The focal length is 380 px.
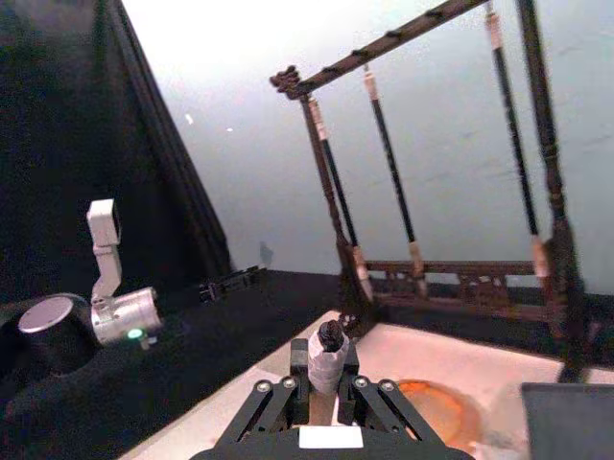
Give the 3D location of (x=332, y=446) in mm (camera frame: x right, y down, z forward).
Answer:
(7, 55, 96)

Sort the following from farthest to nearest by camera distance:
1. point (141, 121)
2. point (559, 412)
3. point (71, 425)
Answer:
point (141, 121)
point (71, 425)
point (559, 412)

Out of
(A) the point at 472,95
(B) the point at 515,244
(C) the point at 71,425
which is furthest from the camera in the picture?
(C) the point at 71,425

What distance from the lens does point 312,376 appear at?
139 mm

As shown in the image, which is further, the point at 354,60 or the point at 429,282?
the point at 429,282

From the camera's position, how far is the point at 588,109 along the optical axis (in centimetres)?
38.9

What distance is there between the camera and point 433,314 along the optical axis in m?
0.507

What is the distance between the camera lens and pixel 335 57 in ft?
1.966

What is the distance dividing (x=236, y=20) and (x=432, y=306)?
651 millimetres

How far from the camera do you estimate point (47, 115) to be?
902 mm

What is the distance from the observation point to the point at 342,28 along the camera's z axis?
0.569 meters

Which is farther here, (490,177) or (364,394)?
(490,177)

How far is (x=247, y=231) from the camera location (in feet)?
3.362

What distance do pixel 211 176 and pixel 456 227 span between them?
0.712 m

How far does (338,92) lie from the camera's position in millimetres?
620

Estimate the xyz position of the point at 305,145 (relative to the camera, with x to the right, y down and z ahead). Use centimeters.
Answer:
(0.2, -16.4, 72.8)

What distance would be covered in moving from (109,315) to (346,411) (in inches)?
16.08

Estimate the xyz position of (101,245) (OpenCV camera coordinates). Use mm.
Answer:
(-224, 17, 414)

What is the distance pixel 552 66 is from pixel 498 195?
0.160m

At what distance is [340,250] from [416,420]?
1.264ft

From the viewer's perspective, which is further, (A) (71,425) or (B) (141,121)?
(B) (141,121)

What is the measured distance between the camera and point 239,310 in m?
0.788

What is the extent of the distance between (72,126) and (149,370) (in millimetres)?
659
